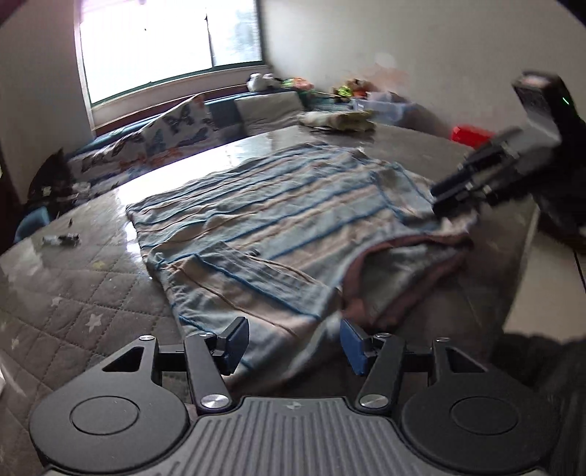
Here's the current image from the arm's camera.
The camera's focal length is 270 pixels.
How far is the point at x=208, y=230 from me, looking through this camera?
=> approx. 32.9 cm
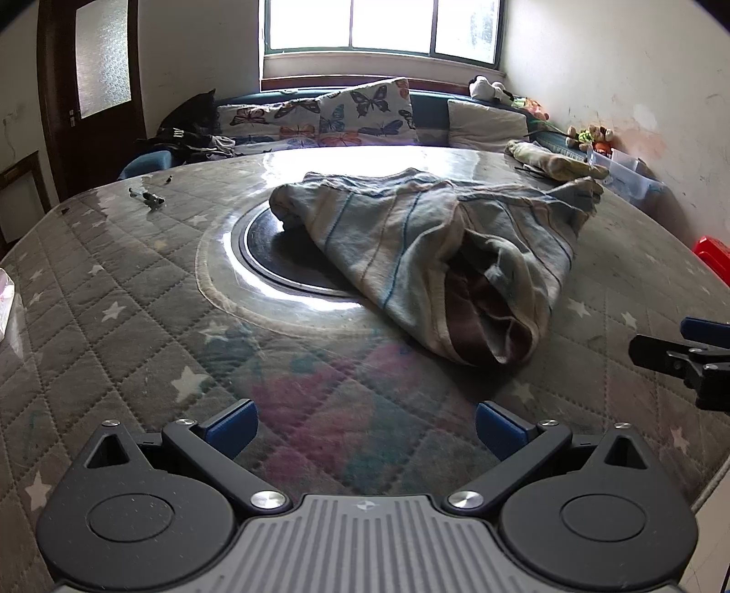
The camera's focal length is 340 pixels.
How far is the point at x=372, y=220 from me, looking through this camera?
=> approx. 28.5 cm
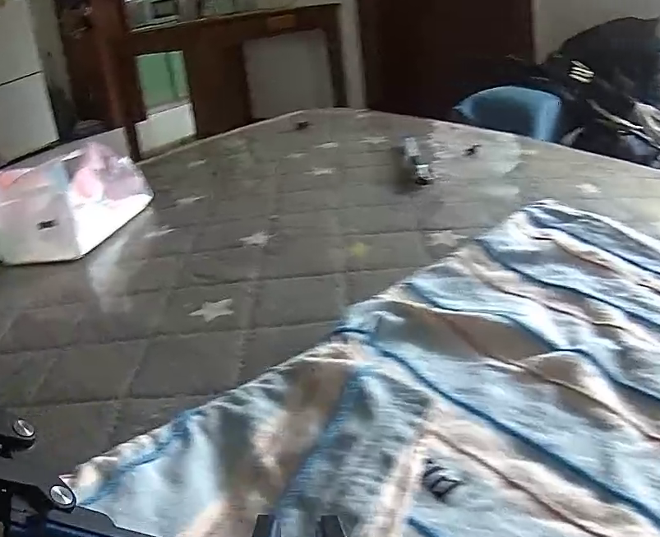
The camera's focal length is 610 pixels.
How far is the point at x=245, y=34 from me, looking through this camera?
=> approx. 269.8 cm
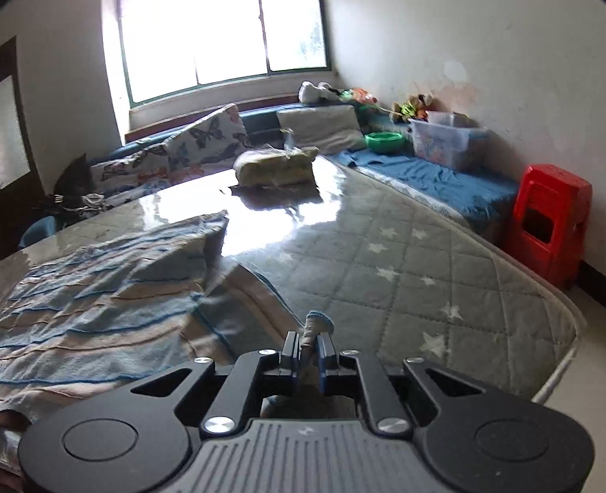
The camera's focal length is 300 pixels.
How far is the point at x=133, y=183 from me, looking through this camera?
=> approx. 170.5 cm
